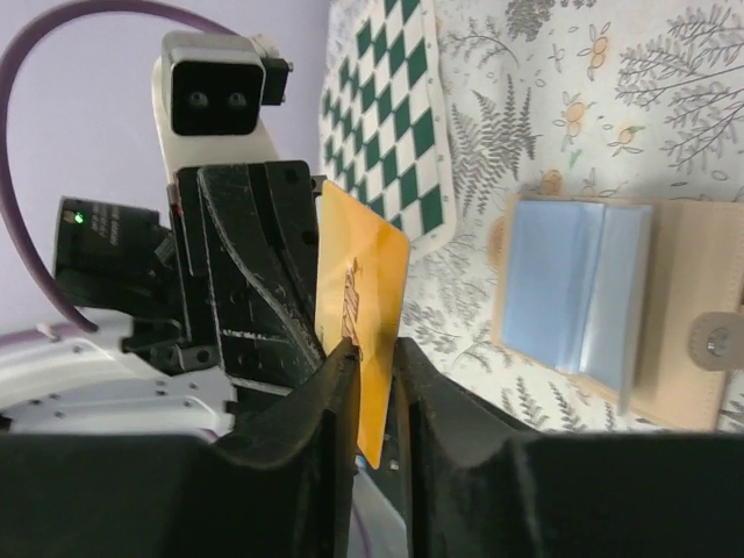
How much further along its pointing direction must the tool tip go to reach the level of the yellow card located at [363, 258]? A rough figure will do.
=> Only counting the approach direction, the yellow card located at [363, 258] is forward of the fingertip plane by 2 cm.
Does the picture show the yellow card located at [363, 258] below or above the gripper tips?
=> In the picture, the yellow card located at [363, 258] is above the gripper tips.
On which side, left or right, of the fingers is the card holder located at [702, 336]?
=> To center on the card holder located at [702, 336], the arm must translate right.
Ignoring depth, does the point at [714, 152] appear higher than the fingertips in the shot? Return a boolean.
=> True.
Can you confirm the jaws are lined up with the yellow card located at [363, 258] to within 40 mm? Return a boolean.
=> true
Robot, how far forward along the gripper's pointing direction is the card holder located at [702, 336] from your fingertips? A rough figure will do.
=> The remaining forward travel before the fingers are even with the card holder located at [702, 336] is 2 cm.
